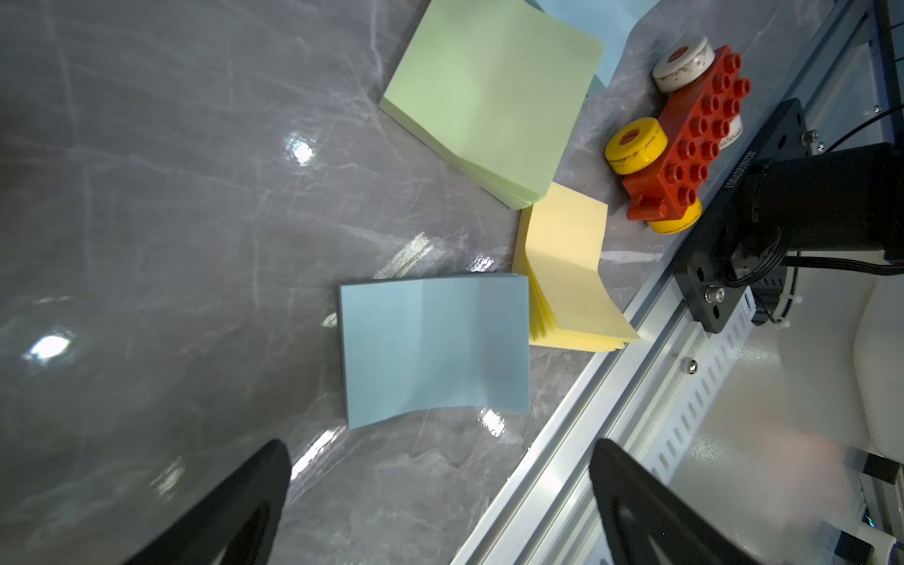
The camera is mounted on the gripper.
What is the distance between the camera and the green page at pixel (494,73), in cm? Somewhere near 14 cm.
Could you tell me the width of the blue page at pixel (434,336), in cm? It's about 5 cm across.
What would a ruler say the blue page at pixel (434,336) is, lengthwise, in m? About 0.07 m.
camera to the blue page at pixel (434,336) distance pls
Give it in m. Close to 0.13 m.
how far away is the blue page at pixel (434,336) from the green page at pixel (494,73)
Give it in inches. I'd say 4 in.
